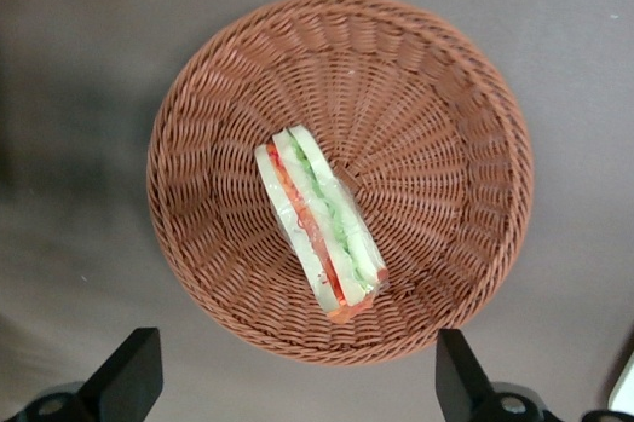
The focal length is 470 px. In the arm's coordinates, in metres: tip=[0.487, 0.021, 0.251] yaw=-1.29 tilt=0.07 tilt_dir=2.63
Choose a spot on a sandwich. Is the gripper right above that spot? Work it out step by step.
Sandwich: at (318, 221)
Going straight down, the gripper lands at: (331, 206)
Gap right in the picture ≈ -0.009 m
Gap up in the picture ≈ -0.009 m
Picture right, in the arm's axes = (cos(yaw), sin(yaw)) = (cos(-1.29), sin(-1.29)) = (0.277, -0.961)
Picture up, in the arm's axes = (-sin(yaw), cos(yaw)) = (0.961, 0.277)
Move = gap right × picture right + gap up × picture up = -0.009 × (0.277, -0.961) + (-0.009) × (0.961, 0.277) = (-0.011, 0.006) m
New position = tip + move = (0.487, 0.021) + (-0.011, 0.006) = (0.476, 0.027) m
Length of the move = √((-0.011)² + 0.006²) = 0.013 m
Lined up (within 0.02 m)? 0.013 < 0.02, so yes
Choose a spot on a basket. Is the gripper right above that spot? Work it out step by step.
Basket: at (431, 105)
Going straight down, the gripper lands at: (331, 206)
Gap right in the picture ≈ 0.077 m
Gap up in the picture ≈ 0.066 m
Picture right, in the arm's axes = (cos(yaw), sin(yaw)) = (cos(-1.29), sin(-1.29)) = (0.277, -0.961)
Picture up, in the arm's axes = (-sin(yaw), cos(yaw)) = (0.961, 0.277)
Move = gap right × picture right + gap up × picture up = 0.077 × (0.277, -0.961) + 0.066 × (0.961, 0.277) = (0.085, -0.056) m
New position = tip + move = (0.487, 0.021) + (0.085, -0.056) = (0.572, -0.035) m
Length of the move = √(0.085² + (-0.056)²) = 0.102 m
Lined up (within 0.02 m)? 0.102 ≥ 0.02, so no
